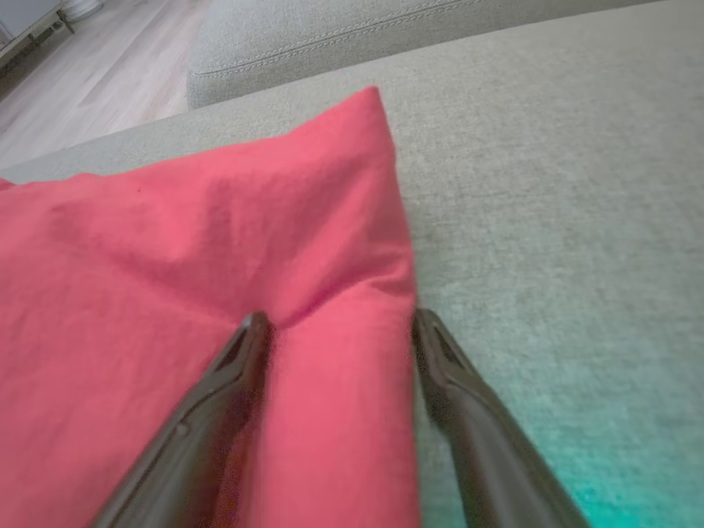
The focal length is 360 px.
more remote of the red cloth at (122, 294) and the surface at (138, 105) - the surface at (138, 105)
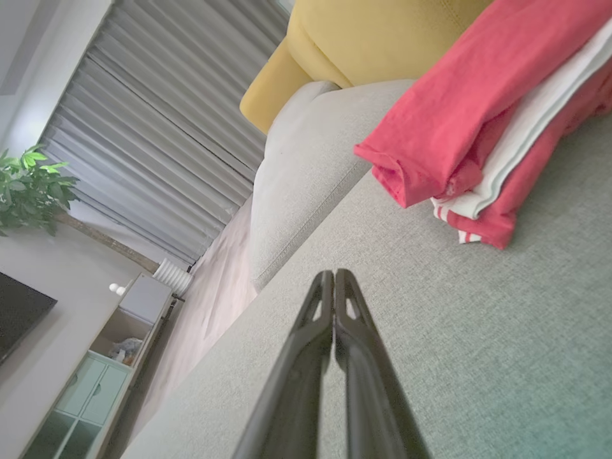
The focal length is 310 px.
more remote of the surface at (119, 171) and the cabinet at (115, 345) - the surface at (119, 171)
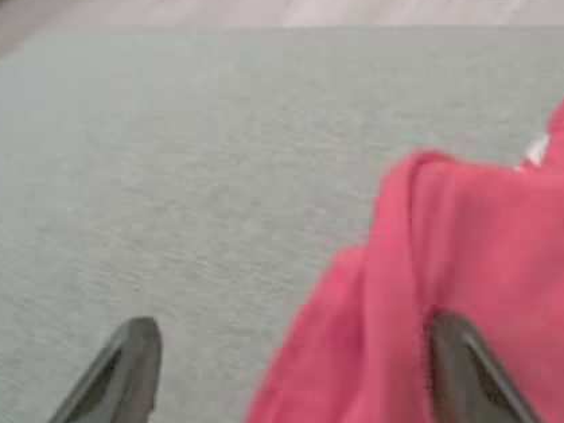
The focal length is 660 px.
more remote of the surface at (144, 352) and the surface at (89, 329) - the surface at (89, 329)
